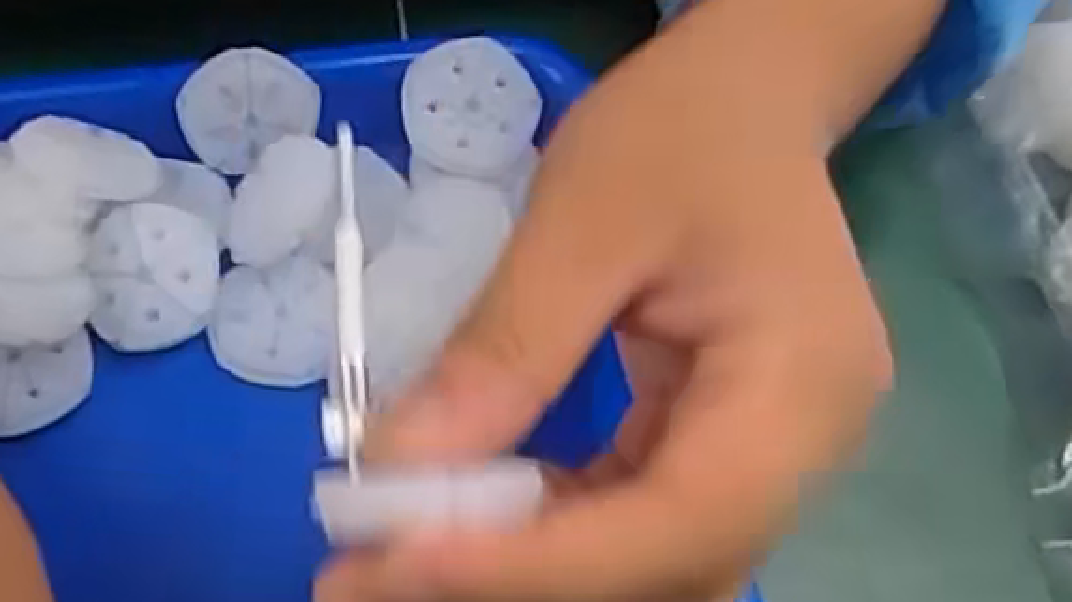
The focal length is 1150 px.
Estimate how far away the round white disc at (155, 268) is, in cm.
30.1
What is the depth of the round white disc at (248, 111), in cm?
32.1
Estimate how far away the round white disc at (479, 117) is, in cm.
32.5
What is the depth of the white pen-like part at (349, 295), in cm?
20.1
